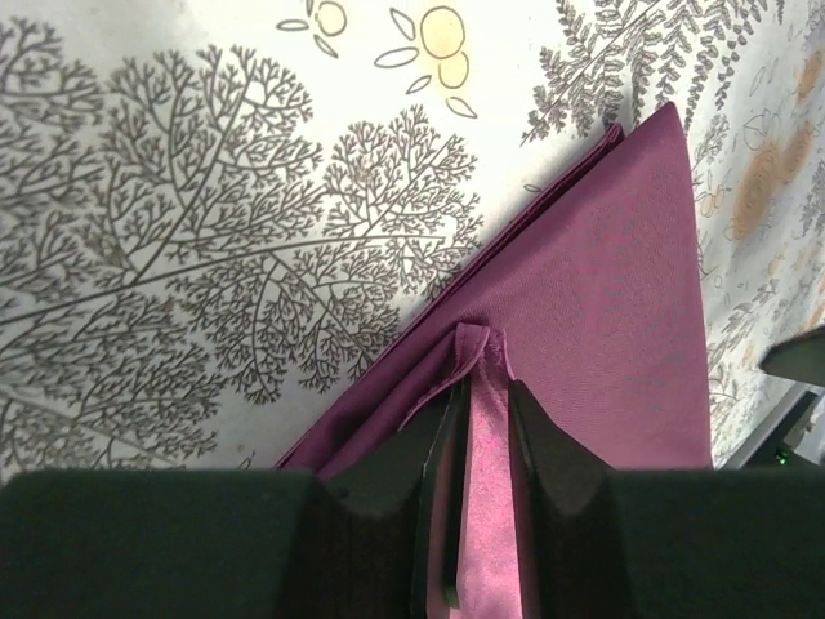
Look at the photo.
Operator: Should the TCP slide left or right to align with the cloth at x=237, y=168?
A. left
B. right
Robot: A.
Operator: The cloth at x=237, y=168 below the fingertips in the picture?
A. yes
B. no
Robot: B.
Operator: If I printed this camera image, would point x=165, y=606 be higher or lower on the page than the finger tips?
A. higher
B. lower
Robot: B.
